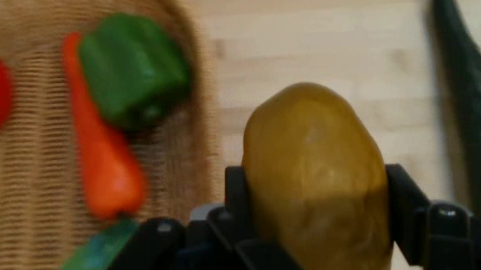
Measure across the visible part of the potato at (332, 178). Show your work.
True size ≈ 4.4 cm
Edges: (248, 185), (386, 174)
Size in pixels = sqrt((386 - 248)^2 + (185 - 174)^2) = 138 px
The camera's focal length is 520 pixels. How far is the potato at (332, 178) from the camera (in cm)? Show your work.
Distance from the camera = focal length * true size / size in pixels = 520 * 4.4 / 138 = 16.6 cm
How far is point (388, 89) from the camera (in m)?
0.43
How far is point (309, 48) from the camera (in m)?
0.45
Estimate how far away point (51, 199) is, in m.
0.40
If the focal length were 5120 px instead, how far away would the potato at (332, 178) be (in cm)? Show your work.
Distance from the camera = focal length * true size / size in pixels = 5120 * 4.4 / 138 = 163.2 cm
